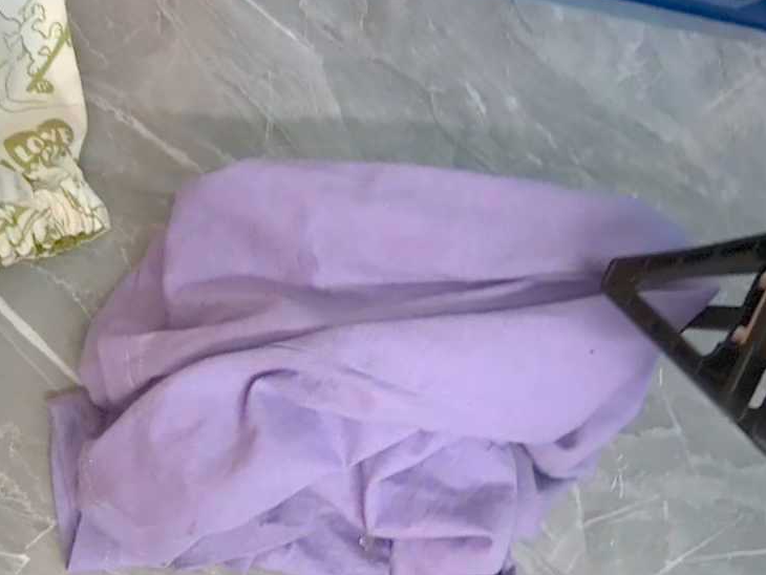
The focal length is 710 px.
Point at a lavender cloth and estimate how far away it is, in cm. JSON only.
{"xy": [365, 366], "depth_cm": 29.9}
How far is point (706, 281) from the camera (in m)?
0.316
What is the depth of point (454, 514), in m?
0.326
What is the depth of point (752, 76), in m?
0.651
